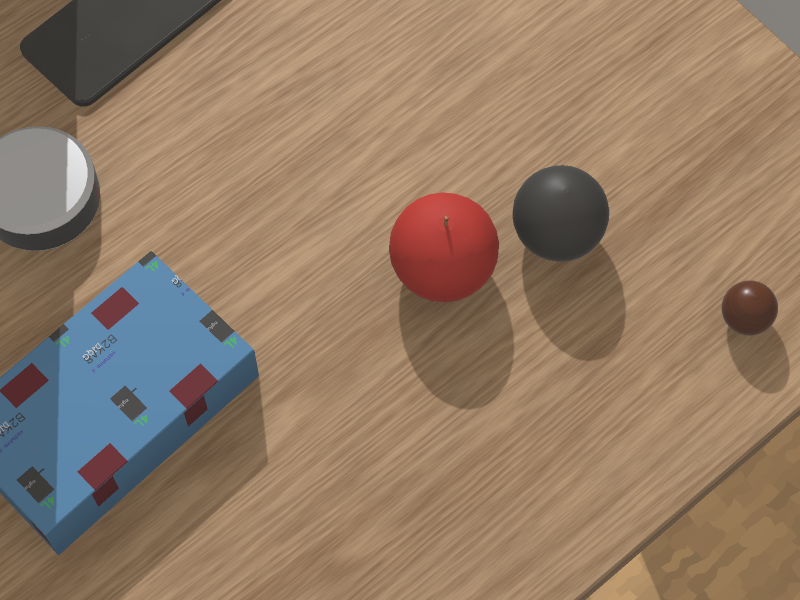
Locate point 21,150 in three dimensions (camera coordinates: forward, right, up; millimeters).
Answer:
(1122, -265, 105)

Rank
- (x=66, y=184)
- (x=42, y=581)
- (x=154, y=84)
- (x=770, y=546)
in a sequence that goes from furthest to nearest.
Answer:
(x=770, y=546)
(x=154, y=84)
(x=66, y=184)
(x=42, y=581)

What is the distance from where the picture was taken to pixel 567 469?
106.8 cm

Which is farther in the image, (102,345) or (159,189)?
(159,189)

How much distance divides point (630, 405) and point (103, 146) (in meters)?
0.421

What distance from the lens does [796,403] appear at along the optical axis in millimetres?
1090

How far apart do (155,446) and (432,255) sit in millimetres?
220

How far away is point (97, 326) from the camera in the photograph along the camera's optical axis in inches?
41.50

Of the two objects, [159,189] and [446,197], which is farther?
[159,189]

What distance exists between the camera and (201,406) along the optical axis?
41.26 inches

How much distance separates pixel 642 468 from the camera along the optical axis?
106.9cm

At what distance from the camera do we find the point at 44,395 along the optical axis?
3.392 ft

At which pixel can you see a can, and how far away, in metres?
(45, 188), 1.110 metres

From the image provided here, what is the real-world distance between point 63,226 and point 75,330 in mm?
91

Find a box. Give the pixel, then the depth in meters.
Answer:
[113,398], 1.034 meters

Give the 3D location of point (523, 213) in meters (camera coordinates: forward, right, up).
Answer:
(1.090, 0.084, 0.059)

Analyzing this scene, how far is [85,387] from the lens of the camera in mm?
1036

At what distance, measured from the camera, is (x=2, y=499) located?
3.460 feet

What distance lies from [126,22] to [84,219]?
17.0cm
